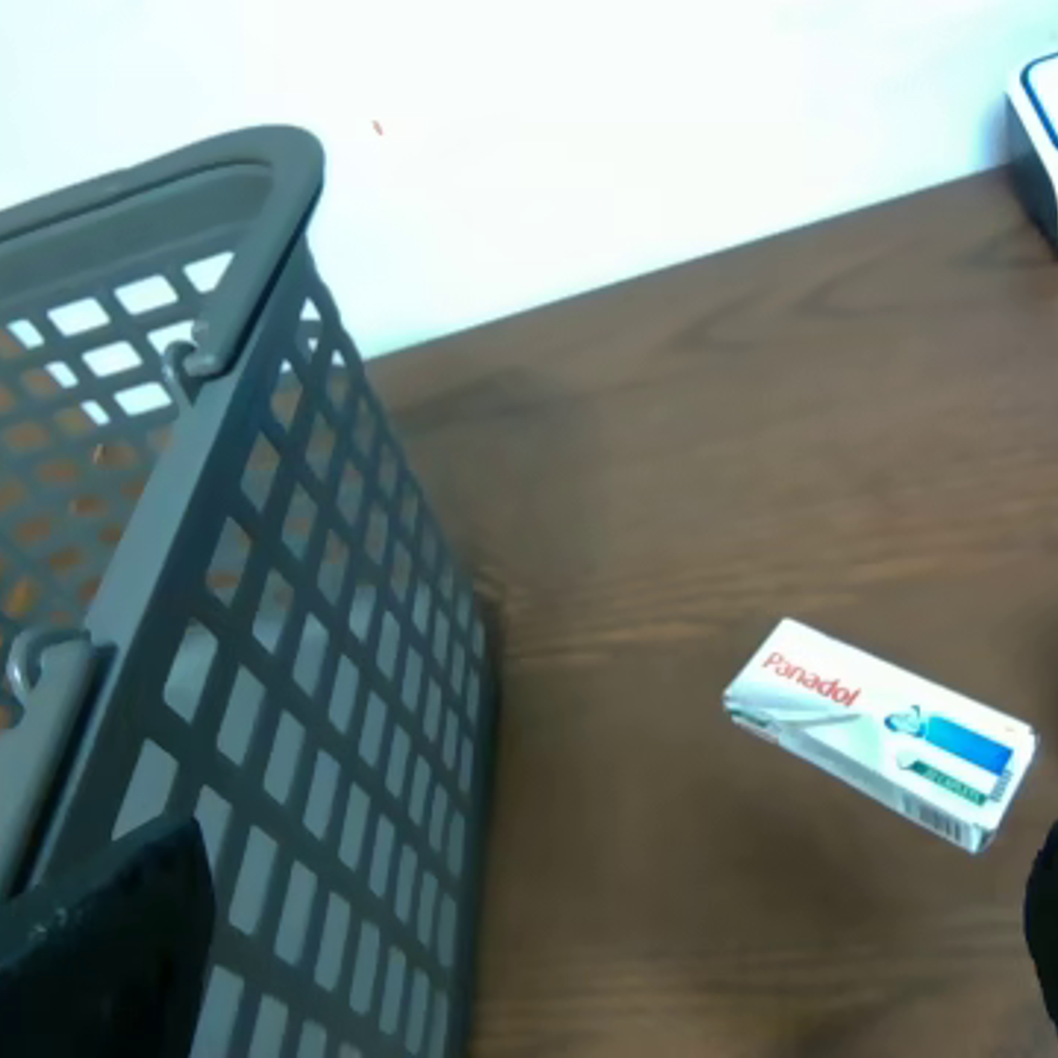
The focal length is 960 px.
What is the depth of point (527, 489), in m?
0.60
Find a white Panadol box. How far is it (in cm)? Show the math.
Location: (880, 724)
Edges: (749, 664), (1012, 795)
Span in pixels = sqrt((1012 - 749)^2 + (795 - 664)^2) = 294 px
Real span ≈ 12.1 cm
Depth = focal length * real span / span in pixels = 960 * 12.1 / 294 = 39.5 cm
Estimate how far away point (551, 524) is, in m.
0.57
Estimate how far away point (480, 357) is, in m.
0.72
